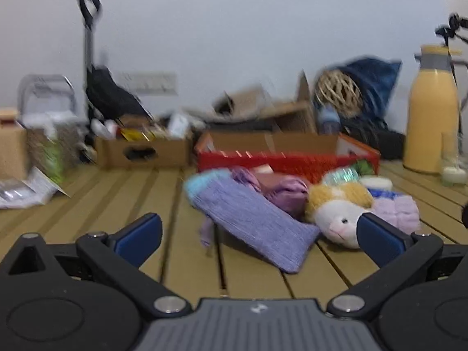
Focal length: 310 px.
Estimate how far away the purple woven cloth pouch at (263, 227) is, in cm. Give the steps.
Real size ≈ 13.4 cm
Edges: (200, 191), (307, 252)
Size in the image = √((307 - 200)² + (252 - 191)²) = 123 px
Depth = focal length · real size / size in the image = 310 · 13.4 / 123 = 33.8 cm
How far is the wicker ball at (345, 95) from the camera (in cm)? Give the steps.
Real size ≈ 20.4 cm
Edges: (317, 80), (362, 104)
Size in the image = √((362 - 317)² + (104 - 80)²) = 51 px
Depth = focal length · real size / size in the image = 310 · 20.4 / 51 = 124.0 cm
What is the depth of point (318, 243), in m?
0.351
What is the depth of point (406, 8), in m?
1.325
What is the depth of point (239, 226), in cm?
30.9
